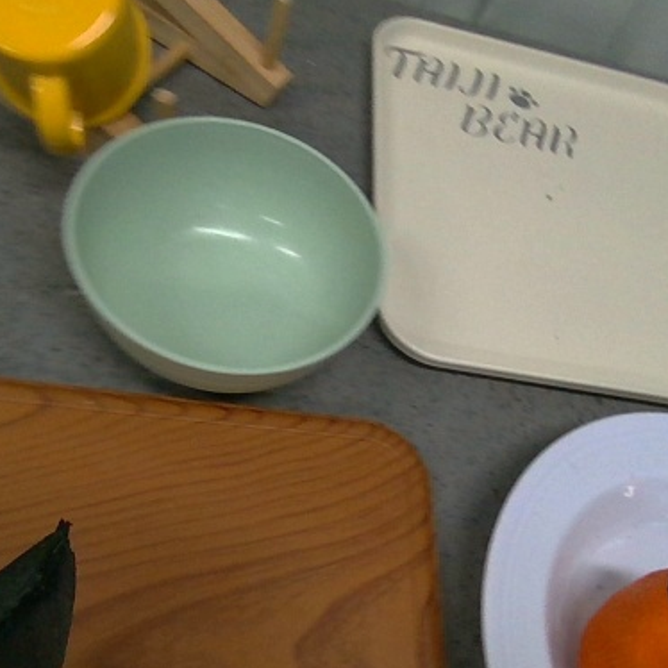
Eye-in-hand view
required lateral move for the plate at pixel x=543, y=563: right
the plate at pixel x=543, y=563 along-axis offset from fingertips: 14.8 cm
